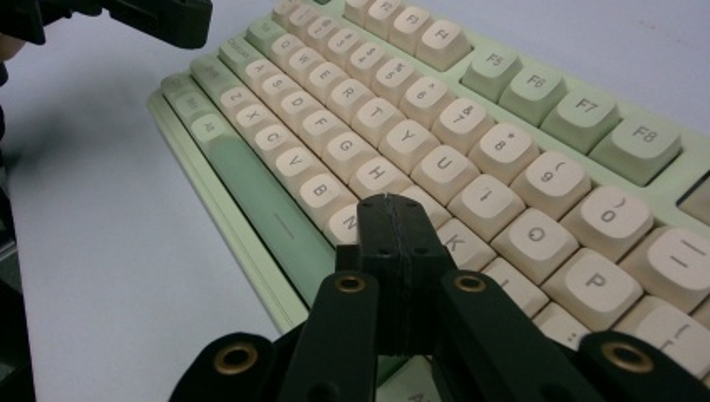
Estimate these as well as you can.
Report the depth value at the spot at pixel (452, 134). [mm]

132

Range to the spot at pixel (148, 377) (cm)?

13.6

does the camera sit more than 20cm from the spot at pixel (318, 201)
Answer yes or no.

No.

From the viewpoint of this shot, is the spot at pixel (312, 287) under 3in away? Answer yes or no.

No.

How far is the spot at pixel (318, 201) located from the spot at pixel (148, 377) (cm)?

9.3

